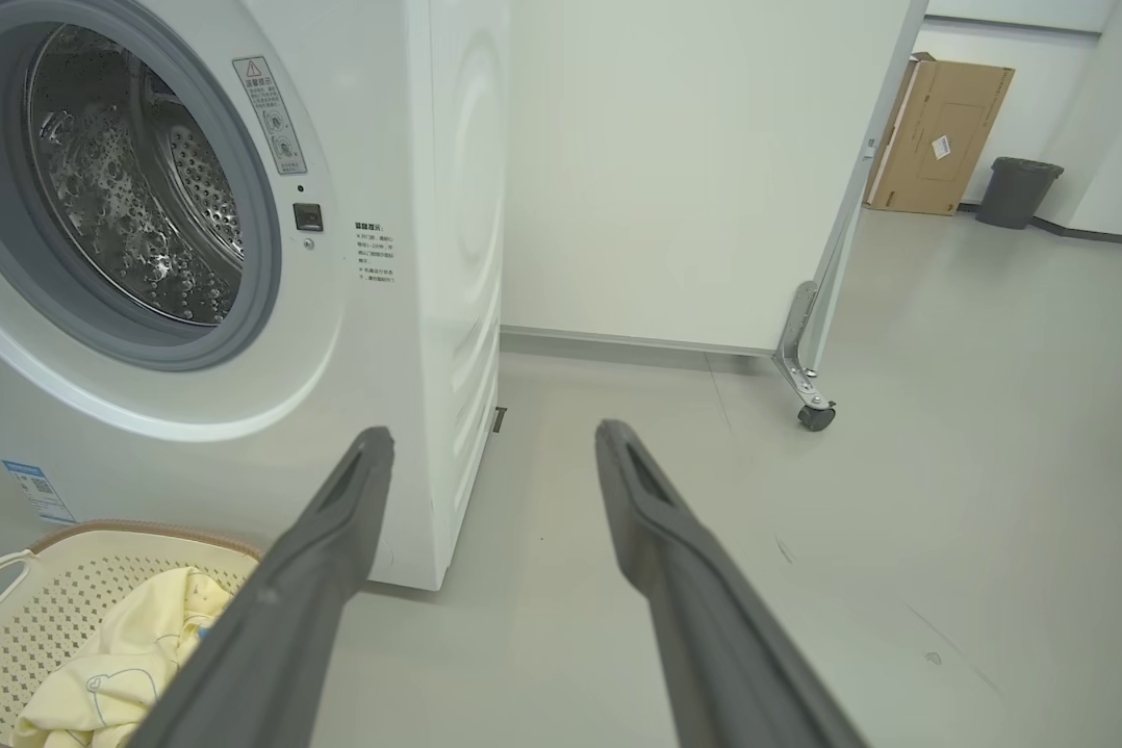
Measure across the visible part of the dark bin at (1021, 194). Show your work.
Physical size ≈ 24.2 cm
Edges: (989, 182), (1041, 202)
Apparent size = √((1041 − 989)² + (202 − 182)²) = 56 px
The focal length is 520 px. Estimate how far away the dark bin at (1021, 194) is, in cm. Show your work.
Depth = focal length × physical size / apparent size = 520 × 24.2 / 56 = 224.7 cm
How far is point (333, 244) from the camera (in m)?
0.401
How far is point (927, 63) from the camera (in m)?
2.178
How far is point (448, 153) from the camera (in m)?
0.415
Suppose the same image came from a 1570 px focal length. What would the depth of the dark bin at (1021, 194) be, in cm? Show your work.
Depth = focal length × physical size / apparent size = 1570 × 24.2 / 56 = 678.5 cm
